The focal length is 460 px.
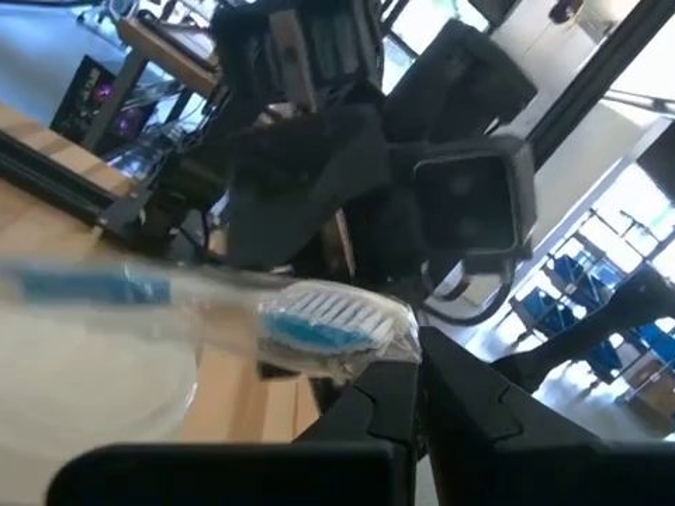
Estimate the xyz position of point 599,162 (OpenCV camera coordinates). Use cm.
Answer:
(245.2, -84.9, 404.2)

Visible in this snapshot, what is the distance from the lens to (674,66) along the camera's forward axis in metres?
3.386

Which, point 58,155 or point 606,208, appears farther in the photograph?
point 606,208

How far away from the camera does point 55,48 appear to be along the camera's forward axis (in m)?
3.262

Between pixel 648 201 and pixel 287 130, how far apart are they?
17.582 feet

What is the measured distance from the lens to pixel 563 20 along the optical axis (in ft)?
12.841

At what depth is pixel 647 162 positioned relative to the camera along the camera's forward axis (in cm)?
446.9

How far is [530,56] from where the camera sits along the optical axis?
4050 mm

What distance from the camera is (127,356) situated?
0.199 m

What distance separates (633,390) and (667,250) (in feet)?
5.079

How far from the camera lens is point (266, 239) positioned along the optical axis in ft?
0.475

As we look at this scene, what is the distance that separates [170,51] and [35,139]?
3.897 ft

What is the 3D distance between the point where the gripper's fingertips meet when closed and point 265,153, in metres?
0.096

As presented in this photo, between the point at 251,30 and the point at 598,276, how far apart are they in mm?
4818

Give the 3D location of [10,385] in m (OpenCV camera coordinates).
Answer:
(-0.110, 0.045, 0.163)

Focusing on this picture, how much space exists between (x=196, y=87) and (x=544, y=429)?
1.871 metres

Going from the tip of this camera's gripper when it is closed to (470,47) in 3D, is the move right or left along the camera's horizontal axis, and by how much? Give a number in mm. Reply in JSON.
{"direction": "right", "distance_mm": 49}

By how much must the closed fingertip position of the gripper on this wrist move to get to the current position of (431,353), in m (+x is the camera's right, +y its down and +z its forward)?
(-0.002, 0.000, -0.020)

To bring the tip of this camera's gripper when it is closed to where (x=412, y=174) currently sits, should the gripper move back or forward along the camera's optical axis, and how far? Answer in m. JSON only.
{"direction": "forward", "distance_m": 0.091}

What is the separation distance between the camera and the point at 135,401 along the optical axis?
0.185 metres

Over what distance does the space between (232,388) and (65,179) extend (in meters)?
0.371

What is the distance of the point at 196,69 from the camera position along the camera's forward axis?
1.736 m

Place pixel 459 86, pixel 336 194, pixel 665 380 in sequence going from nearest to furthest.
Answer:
pixel 336 194 < pixel 459 86 < pixel 665 380

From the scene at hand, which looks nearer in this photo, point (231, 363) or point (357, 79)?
point (357, 79)

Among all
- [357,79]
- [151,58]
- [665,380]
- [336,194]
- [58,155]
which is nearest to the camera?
[336,194]

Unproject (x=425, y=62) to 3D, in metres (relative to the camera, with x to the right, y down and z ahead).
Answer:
(0.048, -0.103, 0.244)

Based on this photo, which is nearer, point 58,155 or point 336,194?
point 336,194
